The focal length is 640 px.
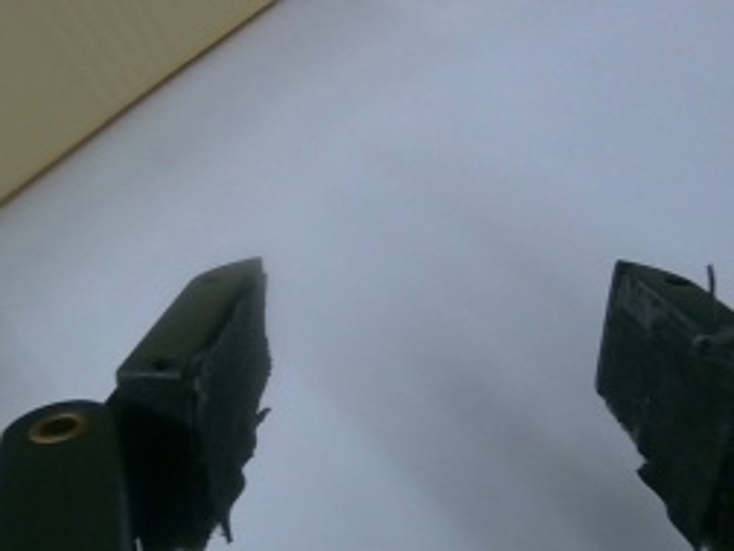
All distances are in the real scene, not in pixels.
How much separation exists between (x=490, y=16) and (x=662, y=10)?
3.14 inches

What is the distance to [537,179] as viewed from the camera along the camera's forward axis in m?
0.261

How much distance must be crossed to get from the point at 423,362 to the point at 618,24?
0.622 ft

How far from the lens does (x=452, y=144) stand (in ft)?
0.914

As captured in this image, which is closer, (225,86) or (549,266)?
(549,266)

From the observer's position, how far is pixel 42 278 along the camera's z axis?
0.942 ft

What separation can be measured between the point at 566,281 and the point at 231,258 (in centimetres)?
13.7

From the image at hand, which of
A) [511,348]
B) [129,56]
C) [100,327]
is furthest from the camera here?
[129,56]

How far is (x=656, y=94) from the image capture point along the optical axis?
270mm

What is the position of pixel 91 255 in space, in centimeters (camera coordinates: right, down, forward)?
(-12.5, -0.9, 28.8)

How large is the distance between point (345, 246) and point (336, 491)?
9.8cm

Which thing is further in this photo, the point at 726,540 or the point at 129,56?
the point at 129,56

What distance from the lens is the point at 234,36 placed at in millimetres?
347

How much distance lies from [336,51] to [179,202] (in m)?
0.113

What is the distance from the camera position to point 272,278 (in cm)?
26.2

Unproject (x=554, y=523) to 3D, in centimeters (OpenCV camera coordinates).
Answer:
(5.8, 7.7, 19.5)

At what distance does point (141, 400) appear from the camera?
7.1cm

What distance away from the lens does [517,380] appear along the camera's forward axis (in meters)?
0.220

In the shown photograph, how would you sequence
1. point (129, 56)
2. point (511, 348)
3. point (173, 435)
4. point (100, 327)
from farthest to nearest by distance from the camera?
point (129, 56), point (100, 327), point (511, 348), point (173, 435)

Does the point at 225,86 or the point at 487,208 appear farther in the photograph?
the point at 225,86

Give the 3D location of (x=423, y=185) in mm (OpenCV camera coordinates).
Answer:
(24, -39, 271)

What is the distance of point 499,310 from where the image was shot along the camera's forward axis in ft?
0.769

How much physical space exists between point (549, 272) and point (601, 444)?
0.216 ft
